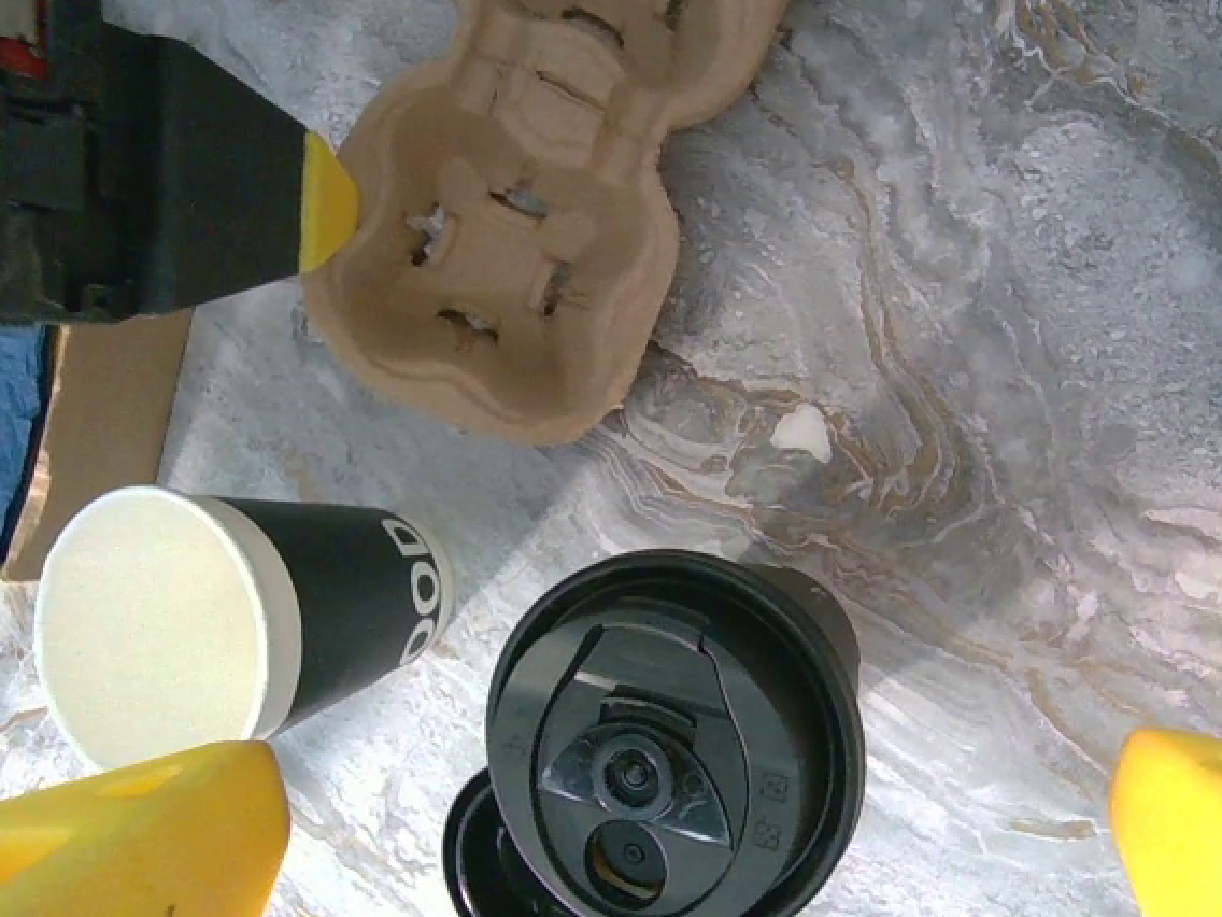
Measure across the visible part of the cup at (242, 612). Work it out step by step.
Physical size ≈ 6.8 cm
Opposite edges: (219, 498), (267, 734)
Size in pixels = √((267 − 219)² + (734 − 498)²) = 241 px
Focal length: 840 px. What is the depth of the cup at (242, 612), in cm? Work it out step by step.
Depth = focal length × physical size ÷ size in pixels = 840 × 6.8 ÷ 241 = 23.7 cm
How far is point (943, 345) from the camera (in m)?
0.28
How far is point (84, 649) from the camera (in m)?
0.25
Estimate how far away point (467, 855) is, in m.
0.30
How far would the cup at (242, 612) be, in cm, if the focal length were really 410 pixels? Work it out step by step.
Depth = focal length × physical size ÷ size in pixels = 410 × 6.8 ÷ 241 = 11.6 cm
